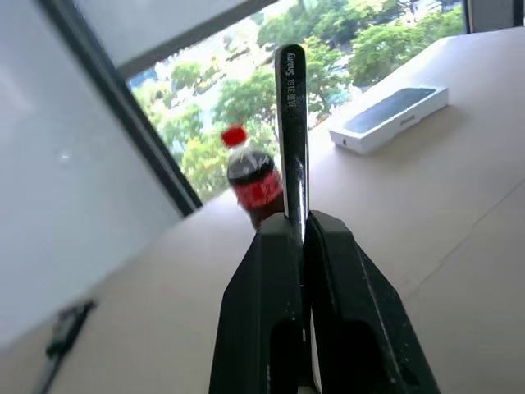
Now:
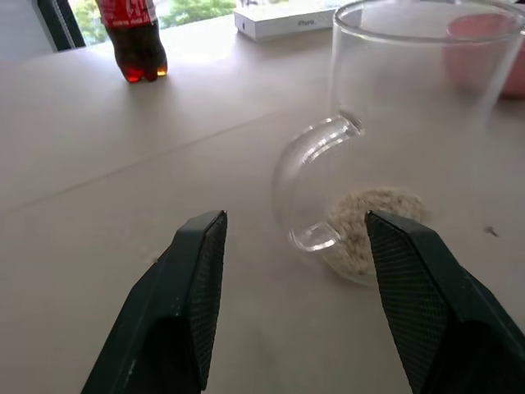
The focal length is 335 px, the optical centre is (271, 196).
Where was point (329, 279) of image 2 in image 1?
out of view
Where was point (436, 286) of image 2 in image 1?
on the gripper
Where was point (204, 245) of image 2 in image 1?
on the gripper
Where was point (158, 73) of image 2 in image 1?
hidden
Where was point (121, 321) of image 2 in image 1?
on the gripper
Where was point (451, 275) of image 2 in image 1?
on the gripper
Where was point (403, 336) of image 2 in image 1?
on the gripper
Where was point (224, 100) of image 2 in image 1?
hidden
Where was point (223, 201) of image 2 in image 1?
out of view
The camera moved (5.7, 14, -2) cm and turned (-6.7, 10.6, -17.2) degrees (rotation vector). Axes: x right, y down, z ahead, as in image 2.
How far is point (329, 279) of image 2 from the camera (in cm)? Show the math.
Same point in image 1: out of view, so can't triangulate
Estimated depth ≈ 16.1 cm
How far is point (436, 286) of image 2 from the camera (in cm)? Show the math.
Same point in image 1: it moves with the camera, so can't triangulate
Estimated depth ≈ 6.3 cm
